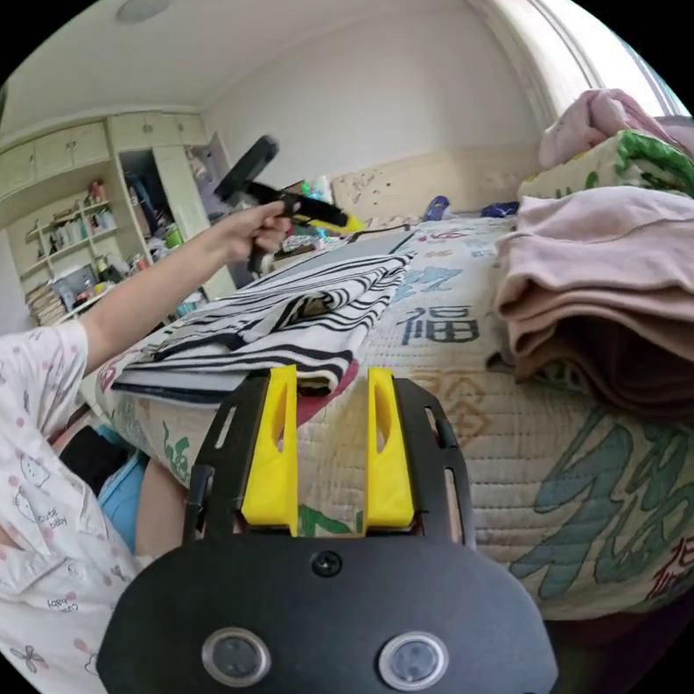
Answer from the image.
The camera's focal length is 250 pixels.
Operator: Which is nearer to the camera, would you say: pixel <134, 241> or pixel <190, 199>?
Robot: pixel <134, 241>
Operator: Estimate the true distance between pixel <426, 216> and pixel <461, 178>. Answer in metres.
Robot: 0.7
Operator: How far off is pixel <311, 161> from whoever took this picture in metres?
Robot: 3.1
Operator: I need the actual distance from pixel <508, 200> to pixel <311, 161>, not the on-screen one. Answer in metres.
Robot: 2.8
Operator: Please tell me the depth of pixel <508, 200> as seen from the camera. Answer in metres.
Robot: 2.4
